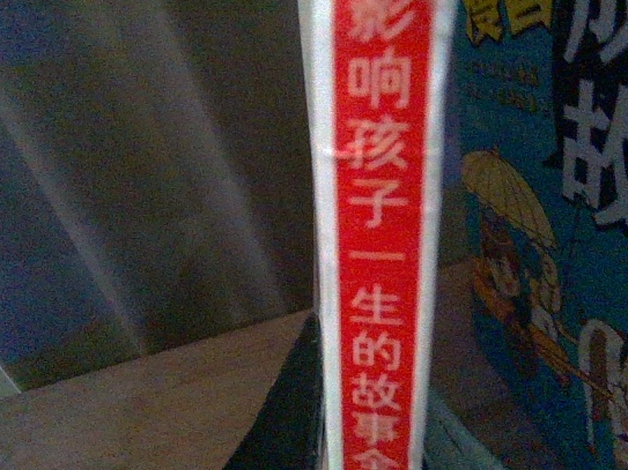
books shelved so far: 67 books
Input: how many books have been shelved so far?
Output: 67 books have been shelved so far.
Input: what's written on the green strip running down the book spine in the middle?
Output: the strip is actually red, and its white chinese characters include 影响孩子一生的故事.
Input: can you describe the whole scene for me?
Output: a narrow spine with a red strip and white chinese characters stands upright close to the camera. to the right is a blue illustrated cover showing cartoon figures and a yellow parasol, and behind them is a wood-toned surface with a dim greyish backdrop. the picture is fairly dark and grainy.
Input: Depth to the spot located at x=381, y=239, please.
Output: 57 mm
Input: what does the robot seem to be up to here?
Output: it looks like it's handling or lining up books, though a single frame doesn't make the exact task certain.
